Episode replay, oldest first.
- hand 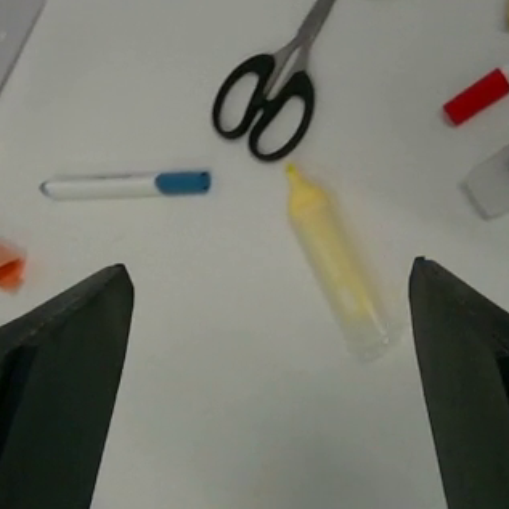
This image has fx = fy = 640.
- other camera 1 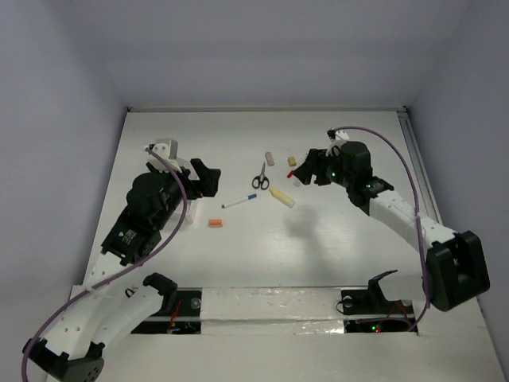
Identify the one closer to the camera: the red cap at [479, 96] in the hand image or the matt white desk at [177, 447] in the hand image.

red cap

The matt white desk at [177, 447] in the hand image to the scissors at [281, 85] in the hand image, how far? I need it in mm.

196

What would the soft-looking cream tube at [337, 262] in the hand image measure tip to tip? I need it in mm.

101

